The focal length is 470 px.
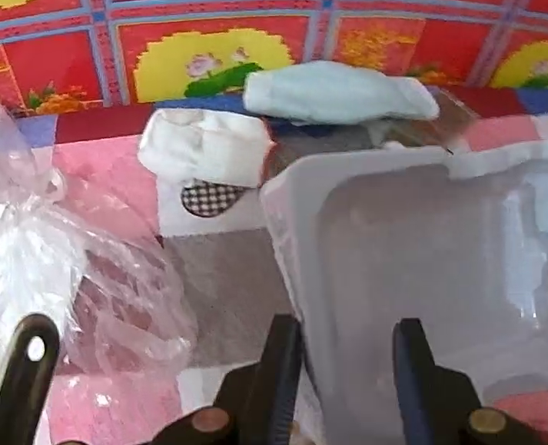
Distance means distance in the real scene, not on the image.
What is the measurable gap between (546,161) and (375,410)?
0.296 feet

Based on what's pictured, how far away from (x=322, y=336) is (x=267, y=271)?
161mm

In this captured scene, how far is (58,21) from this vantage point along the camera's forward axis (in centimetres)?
26.0

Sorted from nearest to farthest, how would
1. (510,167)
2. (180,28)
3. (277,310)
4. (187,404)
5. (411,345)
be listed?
(411,345) → (510,167) → (187,404) → (277,310) → (180,28)

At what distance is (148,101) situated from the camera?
33.6cm

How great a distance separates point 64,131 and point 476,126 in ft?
1.013

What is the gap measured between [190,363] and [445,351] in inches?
5.66

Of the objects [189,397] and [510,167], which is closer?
[510,167]

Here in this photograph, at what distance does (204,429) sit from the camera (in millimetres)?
80

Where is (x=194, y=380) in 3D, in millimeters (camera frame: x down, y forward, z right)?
(81, 232, -43)

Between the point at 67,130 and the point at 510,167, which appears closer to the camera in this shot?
the point at 510,167

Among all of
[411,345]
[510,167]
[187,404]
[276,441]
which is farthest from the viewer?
[187,404]

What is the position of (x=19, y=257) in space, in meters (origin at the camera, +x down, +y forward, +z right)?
(0.020, 0.238, -0.145)

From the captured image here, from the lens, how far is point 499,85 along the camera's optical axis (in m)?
0.375

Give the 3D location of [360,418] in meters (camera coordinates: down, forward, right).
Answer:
(0.050, 0.111, 0.021)

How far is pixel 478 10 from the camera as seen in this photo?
300mm

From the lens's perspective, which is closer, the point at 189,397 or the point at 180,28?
the point at 189,397

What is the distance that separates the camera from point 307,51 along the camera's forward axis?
0.320m

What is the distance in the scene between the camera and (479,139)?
0.331 m

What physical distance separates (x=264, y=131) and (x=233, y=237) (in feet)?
0.230

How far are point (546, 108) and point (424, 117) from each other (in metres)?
0.141

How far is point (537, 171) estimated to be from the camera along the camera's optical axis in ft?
0.438

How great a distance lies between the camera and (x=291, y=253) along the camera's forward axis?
105mm
